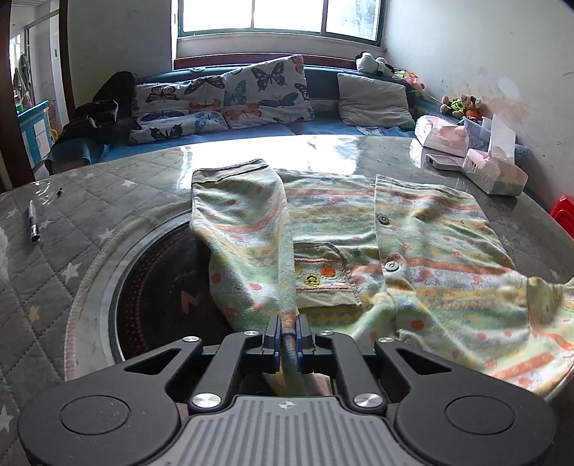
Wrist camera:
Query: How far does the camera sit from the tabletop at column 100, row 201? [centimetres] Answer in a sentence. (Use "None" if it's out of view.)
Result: The depth is 30.8 cm.
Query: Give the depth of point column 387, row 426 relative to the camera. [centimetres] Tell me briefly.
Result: About 4.7 cm from the camera.
